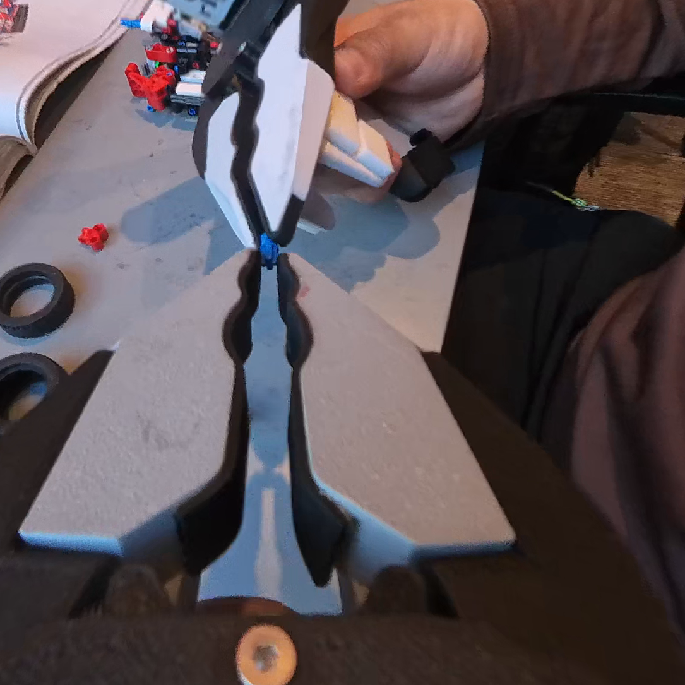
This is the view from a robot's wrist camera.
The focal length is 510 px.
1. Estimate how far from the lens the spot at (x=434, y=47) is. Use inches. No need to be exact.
9 in
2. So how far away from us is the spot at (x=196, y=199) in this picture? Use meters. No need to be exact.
0.31 m
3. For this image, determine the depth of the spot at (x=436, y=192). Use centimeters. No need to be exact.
32 cm
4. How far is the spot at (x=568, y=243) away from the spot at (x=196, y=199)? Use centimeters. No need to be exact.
28 cm
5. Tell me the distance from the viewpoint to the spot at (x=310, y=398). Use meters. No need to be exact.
0.09 m
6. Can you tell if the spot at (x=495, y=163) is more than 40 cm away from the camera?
yes
